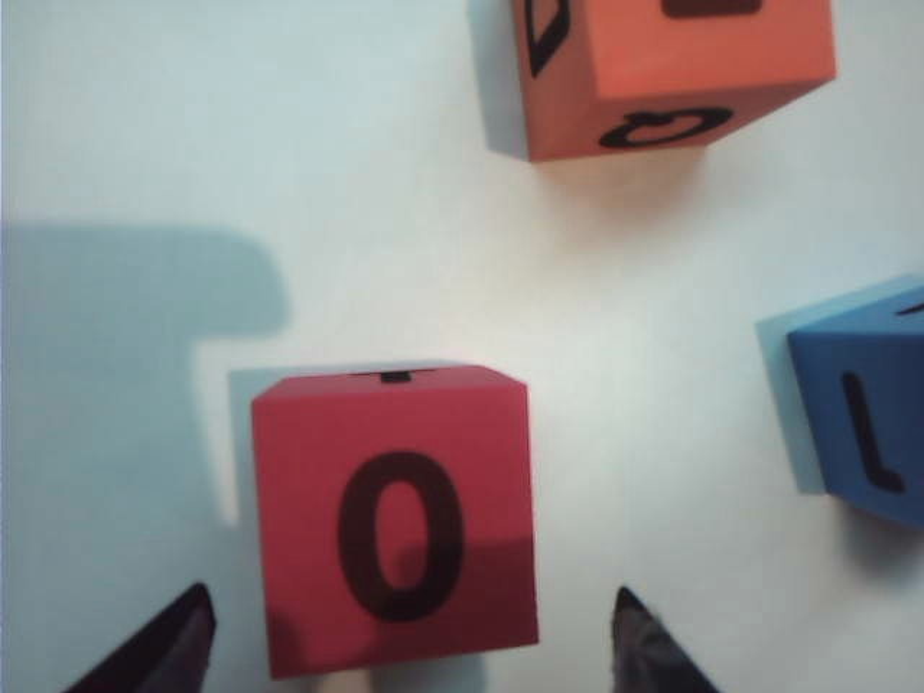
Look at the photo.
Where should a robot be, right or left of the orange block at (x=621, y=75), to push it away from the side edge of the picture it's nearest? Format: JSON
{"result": "right"}
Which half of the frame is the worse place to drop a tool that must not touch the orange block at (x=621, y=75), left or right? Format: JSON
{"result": "right"}
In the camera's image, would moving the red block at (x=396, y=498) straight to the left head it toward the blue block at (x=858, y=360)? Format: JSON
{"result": "no"}
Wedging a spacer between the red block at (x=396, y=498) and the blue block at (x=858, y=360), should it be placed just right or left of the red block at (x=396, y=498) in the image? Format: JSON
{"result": "right"}
